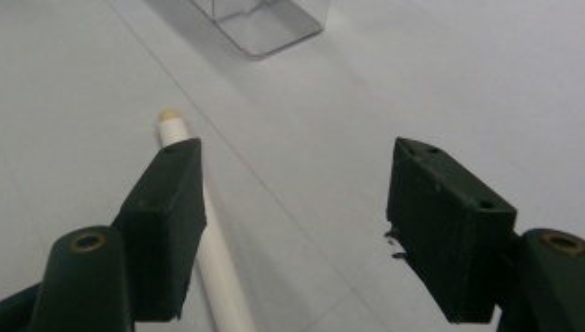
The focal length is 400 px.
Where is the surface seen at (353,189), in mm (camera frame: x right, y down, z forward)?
(28, 10, 190)

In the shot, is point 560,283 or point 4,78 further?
point 4,78

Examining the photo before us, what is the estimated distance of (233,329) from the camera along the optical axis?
0.462ft

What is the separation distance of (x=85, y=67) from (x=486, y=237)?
8.61 inches

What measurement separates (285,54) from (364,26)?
0.198ft

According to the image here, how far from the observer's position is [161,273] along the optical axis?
73 mm

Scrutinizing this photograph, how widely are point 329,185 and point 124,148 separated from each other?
0.100 meters

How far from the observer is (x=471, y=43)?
0.261 metres

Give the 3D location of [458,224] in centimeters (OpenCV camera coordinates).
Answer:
(3.0, 1.1, 7.7)

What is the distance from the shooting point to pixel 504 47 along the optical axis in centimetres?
26.1

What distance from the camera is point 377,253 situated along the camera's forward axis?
0.568ft

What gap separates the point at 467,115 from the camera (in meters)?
0.224

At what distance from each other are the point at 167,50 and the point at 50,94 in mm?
69

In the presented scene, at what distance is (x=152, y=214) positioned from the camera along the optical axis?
0.070m

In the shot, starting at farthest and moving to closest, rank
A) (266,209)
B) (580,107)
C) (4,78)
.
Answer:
(580,107)
(4,78)
(266,209)

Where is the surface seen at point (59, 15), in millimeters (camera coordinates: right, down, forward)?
(-148, -96, 240)

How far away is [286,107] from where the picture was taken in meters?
0.214

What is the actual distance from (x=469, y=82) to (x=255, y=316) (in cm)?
18.0

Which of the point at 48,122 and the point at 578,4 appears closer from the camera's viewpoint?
the point at 48,122

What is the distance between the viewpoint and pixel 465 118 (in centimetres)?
22.2

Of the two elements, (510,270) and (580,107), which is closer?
(510,270)

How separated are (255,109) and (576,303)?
17.1cm

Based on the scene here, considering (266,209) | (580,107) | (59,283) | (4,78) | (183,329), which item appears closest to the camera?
(59,283)
